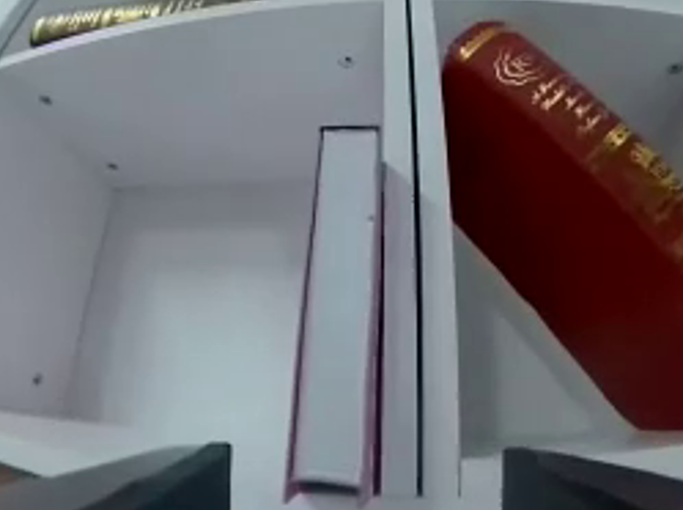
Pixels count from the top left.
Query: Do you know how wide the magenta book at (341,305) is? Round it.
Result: 3 centimeters.
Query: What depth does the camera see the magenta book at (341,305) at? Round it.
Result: 16 centimeters.
